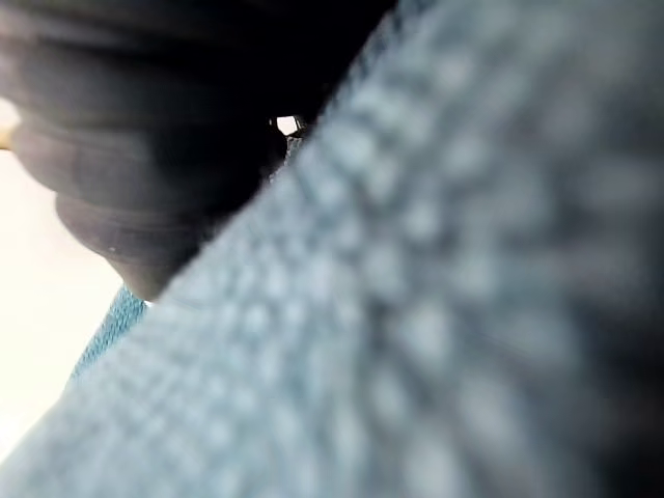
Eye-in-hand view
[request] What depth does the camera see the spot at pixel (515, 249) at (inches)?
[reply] 2.4 in.
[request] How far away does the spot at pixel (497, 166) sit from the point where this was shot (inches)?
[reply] 2.8 in.
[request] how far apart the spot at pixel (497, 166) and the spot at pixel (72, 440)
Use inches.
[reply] 4.3 in.
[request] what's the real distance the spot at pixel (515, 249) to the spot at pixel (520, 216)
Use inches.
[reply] 0.3 in.
